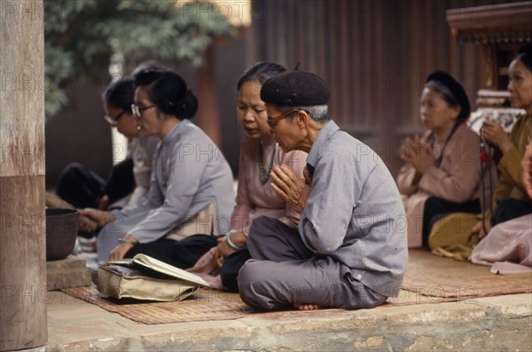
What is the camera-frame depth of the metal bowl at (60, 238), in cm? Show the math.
Edges: (62, 208), (62, 259)
True span parallel to the image plane ≈ 30.9 cm
Span in the image = 259 − 208 = 51 px
Focal length ≈ 1440 px
Depth = focal length × true span ÷ span in the image = 1440 × 30.9 ÷ 51 = 872.5 cm
